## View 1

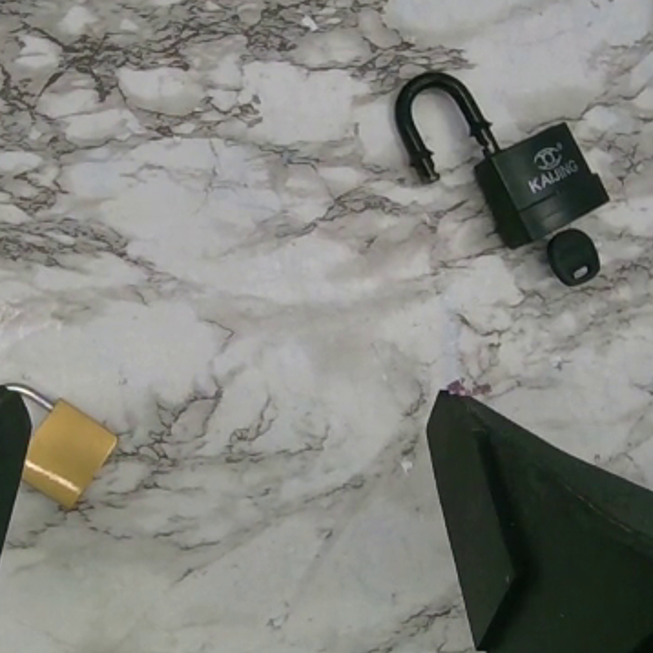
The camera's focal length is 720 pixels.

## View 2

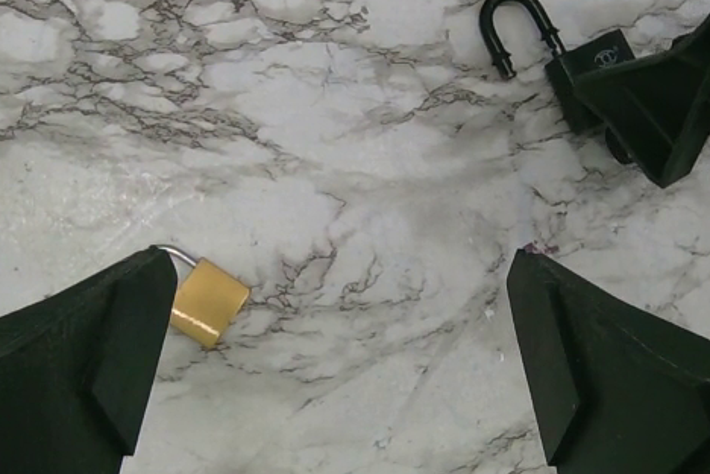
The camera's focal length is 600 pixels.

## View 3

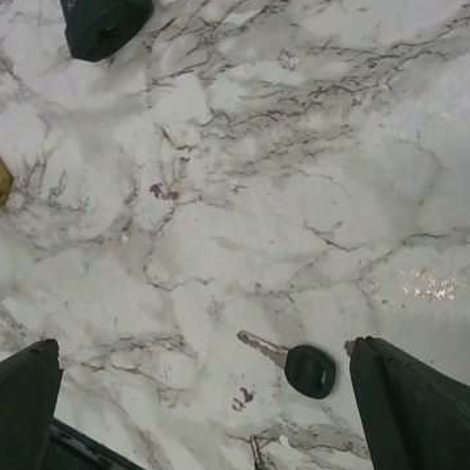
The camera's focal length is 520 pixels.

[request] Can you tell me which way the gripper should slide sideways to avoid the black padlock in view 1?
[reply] Left.
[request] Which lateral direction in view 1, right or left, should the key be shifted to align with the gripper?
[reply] Left.
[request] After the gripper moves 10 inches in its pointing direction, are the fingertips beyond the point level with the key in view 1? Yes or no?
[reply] Yes.
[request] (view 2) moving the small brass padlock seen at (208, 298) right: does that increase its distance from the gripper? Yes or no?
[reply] No.
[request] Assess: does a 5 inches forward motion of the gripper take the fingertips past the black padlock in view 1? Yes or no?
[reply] No.
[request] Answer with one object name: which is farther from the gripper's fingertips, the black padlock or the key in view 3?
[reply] The black padlock.
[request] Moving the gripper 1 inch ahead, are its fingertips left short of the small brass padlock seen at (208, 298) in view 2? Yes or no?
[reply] Yes.
